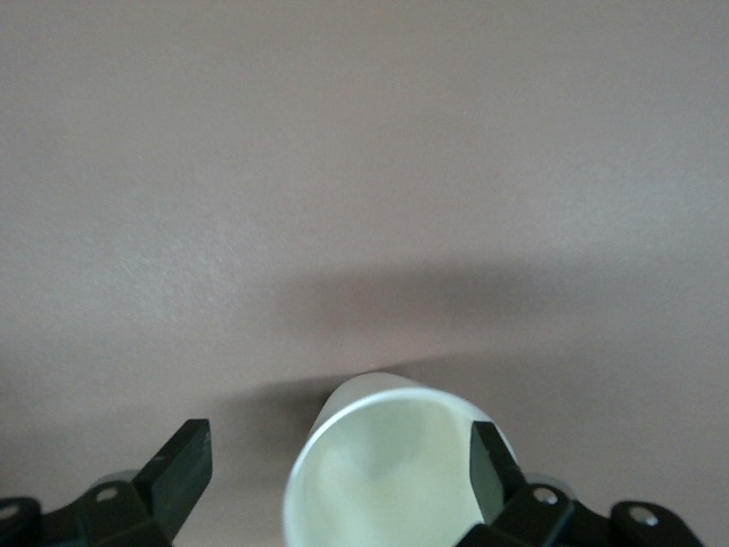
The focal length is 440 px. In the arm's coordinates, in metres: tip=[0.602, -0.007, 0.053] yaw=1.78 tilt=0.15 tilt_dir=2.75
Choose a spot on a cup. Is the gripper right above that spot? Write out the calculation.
Cup: pixel (381, 479)
Going straight down, the gripper lands at: (338, 407)
Error right in the picture: about 0.020 m
Error up in the picture: about -0.035 m
Picture right, in the arm's axes = (cos(yaw), sin(yaw)) = (cos(1.78), sin(1.78)) = (-0.208, 0.978)
Picture up, in the arm's axes = (-sin(yaw), cos(yaw)) = (-0.978, -0.208)
Move = error right * picture right + error up * picture up = 0.020 * (-0.208, 0.978) + (-0.035) * (-0.978, -0.208) = (0.030, 0.027) m
Target = tip + move = (0.602, -0.007) + (0.030, 0.027) = (0.632, 0.020) m
Distance to move = sqrt(0.030^2 + 0.027^2) = 0.040 m
Lined up (within 0.02 m)? 0.040 >= 0.02, so no
